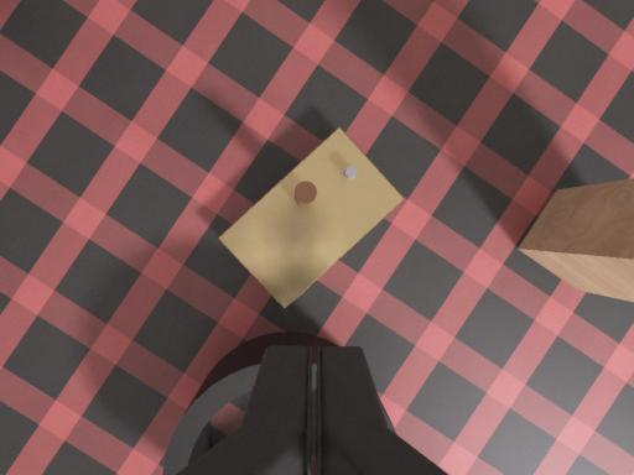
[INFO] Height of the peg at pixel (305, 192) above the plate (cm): 3.3
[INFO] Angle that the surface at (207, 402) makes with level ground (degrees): 1
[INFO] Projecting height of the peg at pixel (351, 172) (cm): 0.8
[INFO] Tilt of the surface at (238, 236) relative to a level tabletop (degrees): 0
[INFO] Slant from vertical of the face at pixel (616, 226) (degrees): 0
